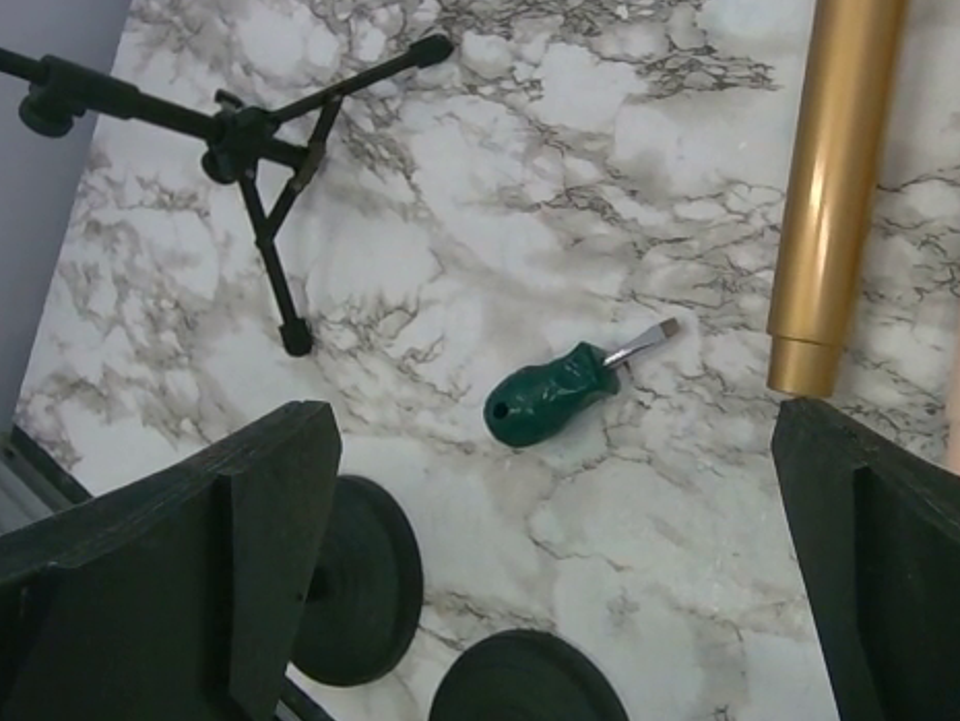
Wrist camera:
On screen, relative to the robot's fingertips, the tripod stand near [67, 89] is higher.
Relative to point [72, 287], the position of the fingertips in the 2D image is lower.
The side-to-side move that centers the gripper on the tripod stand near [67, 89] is 227 mm to the left.
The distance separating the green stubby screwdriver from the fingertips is 206 mm.
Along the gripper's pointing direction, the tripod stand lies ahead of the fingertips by 231 mm.
